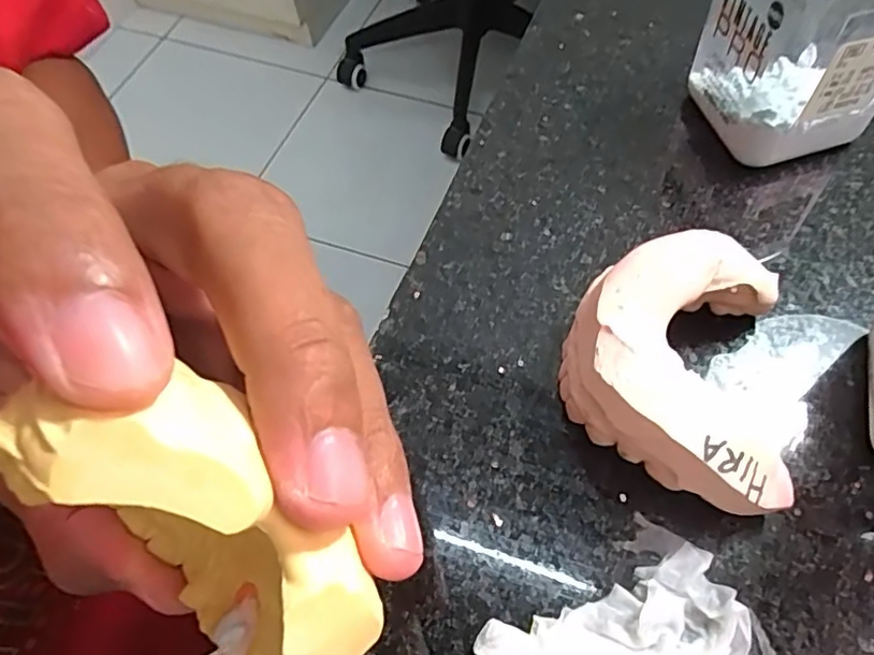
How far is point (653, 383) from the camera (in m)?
0.124
